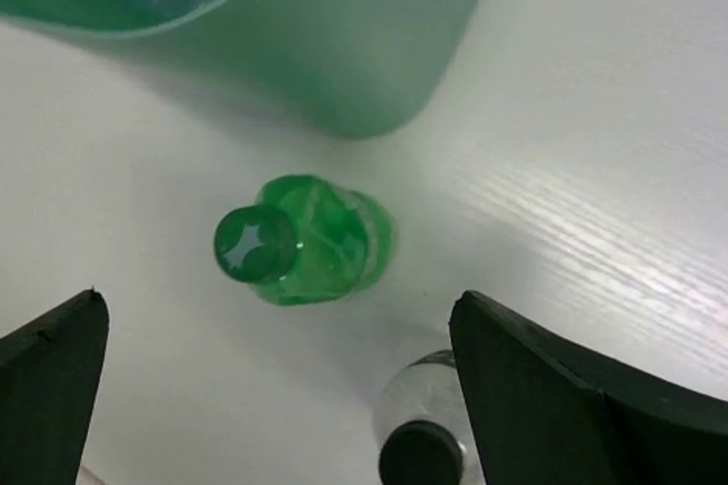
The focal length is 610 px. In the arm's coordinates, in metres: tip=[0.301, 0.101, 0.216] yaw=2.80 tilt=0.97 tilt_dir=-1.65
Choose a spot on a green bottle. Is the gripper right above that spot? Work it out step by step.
Green bottle: at (314, 240)
Where the gripper would land: (414, 275)
Offset right in the picture ≈ -0.023 m
Offset up in the picture ≈ 0.017 m
Picture right, in the arm's axes = (cos(yaw), sin(yaw)) = (cos(2.80), sin(2.80)) = (-0.942, 0.335)
Picture up, in the arm's axes = (-sin(yaw), cos(yaw)) = (-0.335, -0.942)
Move = offset right × picture right + offset up × picture up = -0.023 × (-0.942, 0.335) + 0.017 × (-0.335, -0.942) = (0.016, -0.024) m
Goal = tip + move = (0.301, 0.101) + (0.016, -0.024) = (0.317, 0.077) m
Length of the move = √(0.016² + (-0.024)²) = 0.029 m
Lined up (within 0.02 m)? 0.029 ≥ 0.02, so no
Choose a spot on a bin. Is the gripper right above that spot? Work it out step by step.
Bin: at (345, 31)
Where the gripper would land: (414, 275)
Offset right in the picture ≈ 0.009 m (as if seen from straight overhead; perspective puts the point's pixel left of the landing spot)
Offset up in the picture ≈ 0.080 m
Picture right, in the arm's axes = (cos(yaw), sin(yaw)) = (cos(2.80), sin(2.80)) = (-0.942, 0.335)
Picture up, in the arm's axes = (-sin(yaw), cos(yaw)) = (-0.335, -0.942)
Move = offset right × picture right + offset up × picture up = 0.009 × (-0.942, 0.335) + 0.080 × (-0.335, -0.942) = (-0.035, -0.072) m
Goal = tip + move = (0.301, 0.101) + (-0.035, -0.072) = (0.266, 0.029) m
Length of the move = √((-0.035)² + (-0.072)²) = 0.080 m
Lined up (within 0.02 m)? 0.080 ≥ 0.02, so no
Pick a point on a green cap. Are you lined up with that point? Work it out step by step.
Green cap: at (256, 236)
Where the gripper would land: (414, 275)
Offset right in the picture ≈ -0.035 m
Offset up in the picture ≈ 0.019 m
Picture right, in the arm's axes = (cos(yaw), sin(yaw)) = (cos(2.80), sin(2.80)) = (-0.942, 0.335)
Picture up, in the arm's axes = (-sin(yaw), cos(yaw)) = (-0.335, -0.942)
Move = offset right × picture right + offset up × picture up = -0.035 × (-0.942, 0.335) + 0.019 × (-0.335, -0.942) = (0.027, -0.030) m
Goal = tip + move = (0.301, 0.101) + (0.027, -0.030) = (0.328, 0.071) m
Length of the move = √(0.027² + (-0.030)²) = 0.040 m
Lined up (within 0.02 m)? 0.040 ≥ 0.02, so no
